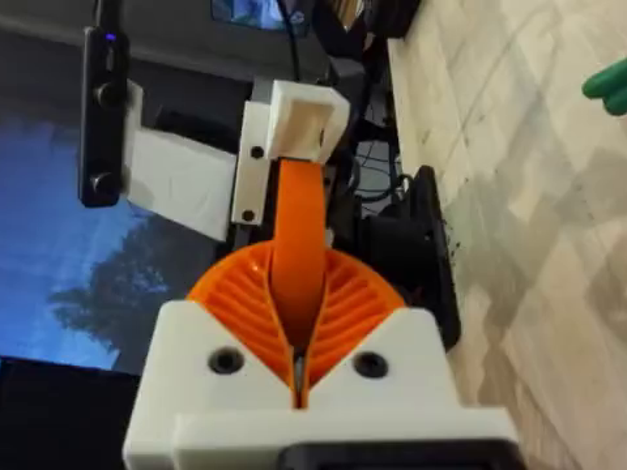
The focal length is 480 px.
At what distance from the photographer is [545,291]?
305 mm

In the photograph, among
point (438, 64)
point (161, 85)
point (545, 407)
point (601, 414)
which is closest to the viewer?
point (601, 414)

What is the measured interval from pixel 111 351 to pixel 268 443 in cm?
230.7

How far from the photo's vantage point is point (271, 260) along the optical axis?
175 millimetres

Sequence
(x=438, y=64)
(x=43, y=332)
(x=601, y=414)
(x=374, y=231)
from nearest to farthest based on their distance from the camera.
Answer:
1. (x=601, y=414)
2. (x=374, y=231)
3. (x=438, y=64)
4. (x=43, y=332)

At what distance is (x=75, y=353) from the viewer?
2115mm

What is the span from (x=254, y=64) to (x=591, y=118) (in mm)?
3075

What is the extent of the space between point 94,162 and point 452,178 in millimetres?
316

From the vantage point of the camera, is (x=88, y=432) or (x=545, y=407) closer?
(x=545, y=407)

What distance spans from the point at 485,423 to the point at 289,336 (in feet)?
0.25

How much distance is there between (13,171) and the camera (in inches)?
95.03

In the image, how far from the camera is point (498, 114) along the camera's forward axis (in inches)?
15.81

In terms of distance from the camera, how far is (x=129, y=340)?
220.6cm

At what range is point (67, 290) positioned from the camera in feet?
7.30

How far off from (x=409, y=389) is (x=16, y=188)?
9.035 feet

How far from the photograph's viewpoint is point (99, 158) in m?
0.33

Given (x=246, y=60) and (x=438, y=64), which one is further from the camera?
(x=246, y=60)

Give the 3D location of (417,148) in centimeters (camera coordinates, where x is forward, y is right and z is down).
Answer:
(57.0, 12.2, -10.3)

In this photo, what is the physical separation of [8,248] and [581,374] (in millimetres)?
2559

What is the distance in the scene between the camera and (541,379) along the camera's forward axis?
0.29 m

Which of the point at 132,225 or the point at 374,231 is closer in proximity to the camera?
the point at 374,231

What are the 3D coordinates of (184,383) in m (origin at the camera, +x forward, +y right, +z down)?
(0.131, -0.036, 0.041)

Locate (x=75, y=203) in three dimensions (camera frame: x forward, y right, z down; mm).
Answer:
(2428, -1250, -168)
